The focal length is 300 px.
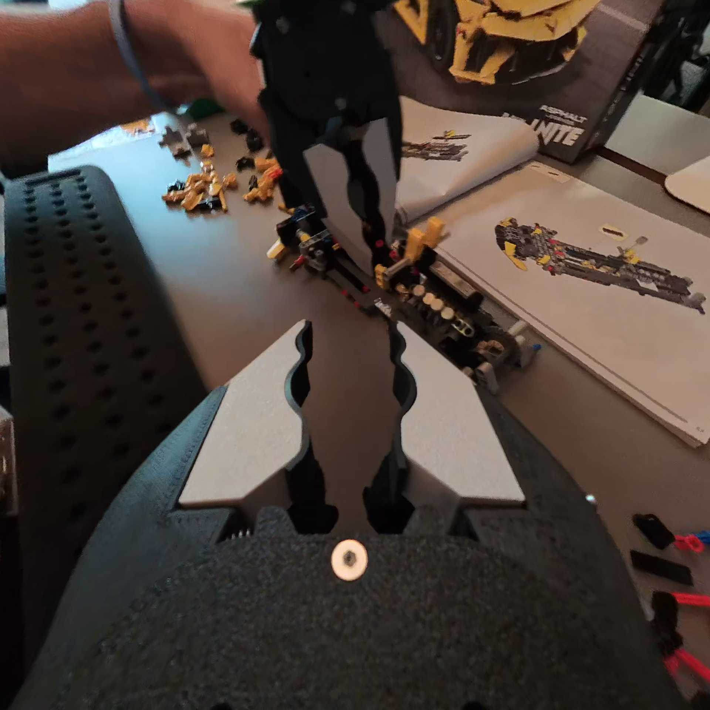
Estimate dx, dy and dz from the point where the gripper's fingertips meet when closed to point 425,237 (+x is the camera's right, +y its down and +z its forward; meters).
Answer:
(0.045, -0.059, 0.036)

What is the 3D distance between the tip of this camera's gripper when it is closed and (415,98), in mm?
463

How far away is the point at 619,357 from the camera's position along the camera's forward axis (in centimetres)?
20.5

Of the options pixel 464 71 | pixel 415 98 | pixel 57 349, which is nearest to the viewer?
pixel 57 349

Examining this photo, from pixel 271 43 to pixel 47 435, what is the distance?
0.809 feet

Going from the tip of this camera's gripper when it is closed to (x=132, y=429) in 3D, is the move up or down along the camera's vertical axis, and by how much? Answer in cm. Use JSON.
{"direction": "down", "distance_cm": 5.8}

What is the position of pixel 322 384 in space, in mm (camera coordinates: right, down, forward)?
(-23, 21, 209)

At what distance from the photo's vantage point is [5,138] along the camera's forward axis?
0.231m

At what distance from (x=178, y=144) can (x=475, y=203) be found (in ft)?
1.291

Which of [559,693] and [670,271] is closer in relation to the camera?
[559,693]

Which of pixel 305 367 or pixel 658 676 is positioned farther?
pixel 305 367

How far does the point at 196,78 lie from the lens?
0.689 feet

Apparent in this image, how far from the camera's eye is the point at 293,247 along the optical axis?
0.935 feet

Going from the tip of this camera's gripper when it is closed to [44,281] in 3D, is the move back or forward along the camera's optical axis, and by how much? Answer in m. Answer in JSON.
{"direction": "forward", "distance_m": 0.087}

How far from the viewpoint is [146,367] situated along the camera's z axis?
198 mm

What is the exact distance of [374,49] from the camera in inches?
6.96

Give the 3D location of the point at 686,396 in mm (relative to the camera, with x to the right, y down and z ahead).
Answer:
(210, 26, 188)

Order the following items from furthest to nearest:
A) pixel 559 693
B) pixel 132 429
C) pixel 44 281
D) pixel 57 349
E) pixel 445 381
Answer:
pixel 44 281 → pixel 57 349 → pixel 132 429 → pixel 445 381 → pixel 559 693

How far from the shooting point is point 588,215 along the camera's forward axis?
284mm

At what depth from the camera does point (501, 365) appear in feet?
0.684

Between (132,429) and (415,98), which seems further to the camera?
(415,98)

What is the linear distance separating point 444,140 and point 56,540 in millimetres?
474

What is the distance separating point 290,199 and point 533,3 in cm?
31.4

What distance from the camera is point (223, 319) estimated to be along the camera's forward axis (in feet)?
0.799

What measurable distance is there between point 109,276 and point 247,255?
0.363 feet

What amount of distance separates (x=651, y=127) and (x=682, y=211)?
0.174m

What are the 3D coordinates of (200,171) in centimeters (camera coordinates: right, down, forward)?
(-19.1, -22.7, 36.8)
